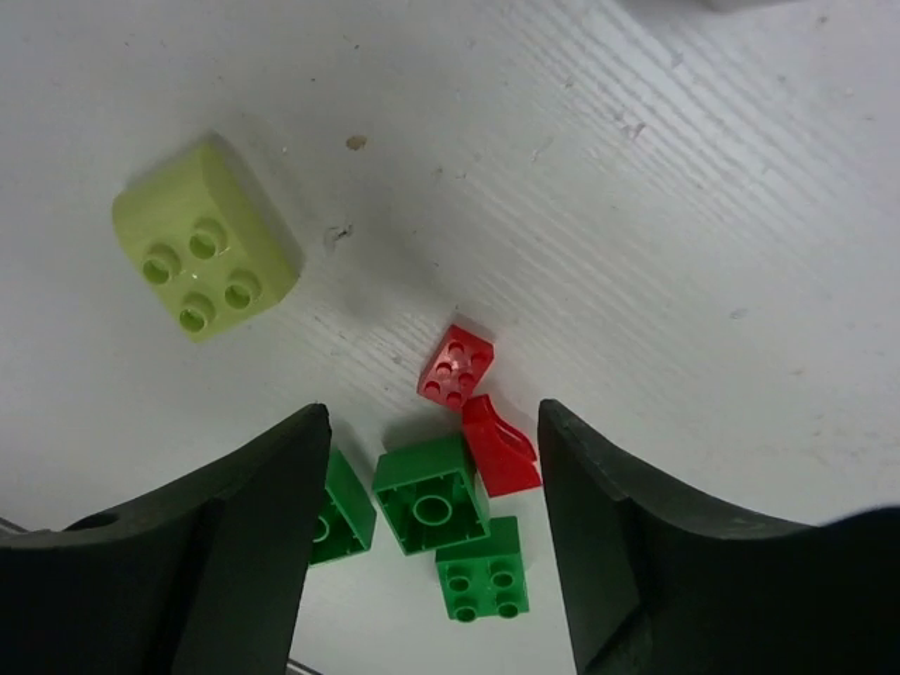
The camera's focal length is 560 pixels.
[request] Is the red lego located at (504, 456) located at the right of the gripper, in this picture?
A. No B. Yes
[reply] B
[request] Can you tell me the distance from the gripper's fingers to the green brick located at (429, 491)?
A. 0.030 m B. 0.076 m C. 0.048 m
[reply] C
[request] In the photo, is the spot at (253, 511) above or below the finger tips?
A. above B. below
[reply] B
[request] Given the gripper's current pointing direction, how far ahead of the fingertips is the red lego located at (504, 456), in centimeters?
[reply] 0.8 cm
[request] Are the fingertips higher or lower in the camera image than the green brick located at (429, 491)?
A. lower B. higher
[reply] B
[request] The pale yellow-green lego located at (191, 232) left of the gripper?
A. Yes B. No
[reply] A
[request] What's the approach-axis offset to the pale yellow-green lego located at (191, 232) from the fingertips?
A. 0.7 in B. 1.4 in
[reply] B
